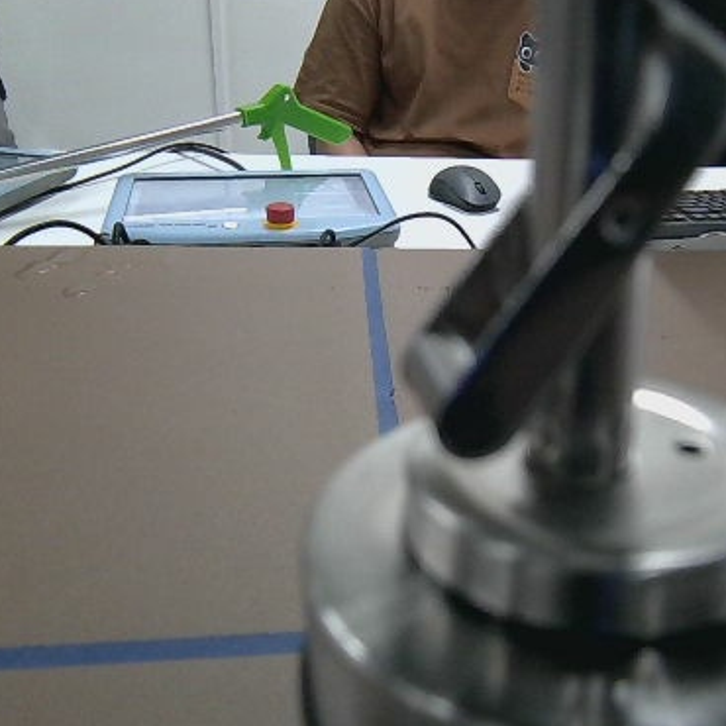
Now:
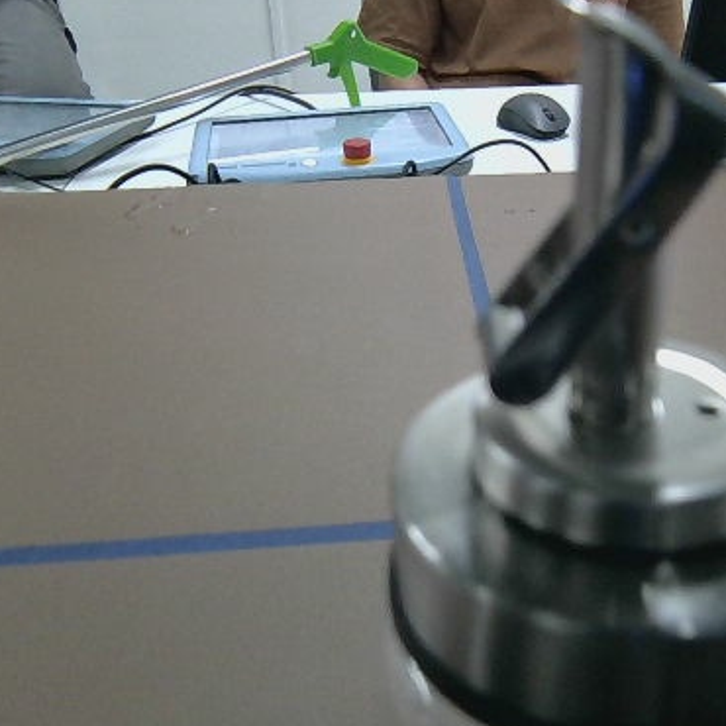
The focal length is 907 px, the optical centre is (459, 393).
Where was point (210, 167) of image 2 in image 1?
[117, 226]
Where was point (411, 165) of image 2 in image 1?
[329, 234]
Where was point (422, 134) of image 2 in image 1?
[351, 201]
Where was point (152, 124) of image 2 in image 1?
[72, 176]
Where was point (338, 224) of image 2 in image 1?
[243, 294]
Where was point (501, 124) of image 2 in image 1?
[432, 194]
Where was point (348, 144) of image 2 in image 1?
[271, 208]
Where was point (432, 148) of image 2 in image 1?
[359, 215]
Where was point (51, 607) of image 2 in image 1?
out of view
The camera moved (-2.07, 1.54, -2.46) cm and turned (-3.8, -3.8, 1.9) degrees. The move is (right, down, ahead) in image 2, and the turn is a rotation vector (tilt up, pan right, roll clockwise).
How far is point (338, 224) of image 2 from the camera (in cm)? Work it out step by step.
Same point in image 1: (243, 294)
Lens distortion: small
Corrected for the turn = (243, 294) rotated by (3.8, 3.8, -1.9) degrees = (300, 241)
Shift in x = 300 - 338 = -38 px
Pixels from centre = 300 - 459 = -159 px
Depth = (focal length * move right - pixels from centre * move ahead) / shift = (907 * (-2.07) - (-159) * (-2.46)) / (-38) = (-1877.49 - 391.14) / (-38) = -2268.63 / (-38) = 59.7 cm
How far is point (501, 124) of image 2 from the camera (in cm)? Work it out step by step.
Same point in image 1: (432, 194)
Lens distortion: small
Corrected for the turn = (432, 194) rotated by (3.8, 3.8, -1.9) degrees = (485, 130)
Shift in x = 485 - 501 = -16 px
Pixels from centre = 485 - 459 = 26 px
Depth = (focal length * move right - pixels from centre * move ahead) / shift = (907 * (-2.07) - 26 * (-2.46)) / (-16) = (-1877.49 - (-63.96)) / (-16) = -1813.53 / (-16) = 113.3 cm
